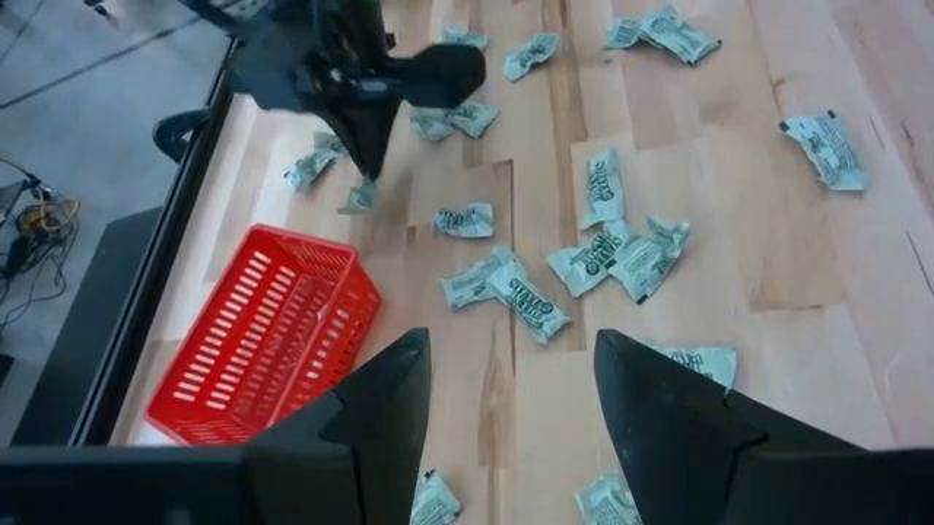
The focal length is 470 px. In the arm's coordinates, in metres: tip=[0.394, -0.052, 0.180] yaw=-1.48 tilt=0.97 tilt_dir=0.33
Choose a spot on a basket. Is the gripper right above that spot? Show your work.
Basket: pixel (257, 350)
Where the gripper would land: (604, 473)
Error right in the image ~ -0.248 m
Error up in the image ~ 0.104 m
Image right, in the arm's axes = (cos(yaw), sin(yaw)) = (cos(-1.48), sin(-1.48)) = (0.091, -0.996)
Image up, in the arm's axes = (-sin(yaw), cos(yaw)) = (0.996, 0.091)
Move = error right * image right + error up * image up = -0.248 * (0.091, -0.996) + 0.104 * (0.996, 0.091) = (0.081, 0.256) m
Goal = tip + move = (0.394, -0.052) + (0.081, 0.256) = (0.475, 0.204) m
Length of the move = sqrt(0.081**2 + 0.256**2) = 0.269 m
Lined up (within 0.02 m)? 0.269 >= 0.02, so no
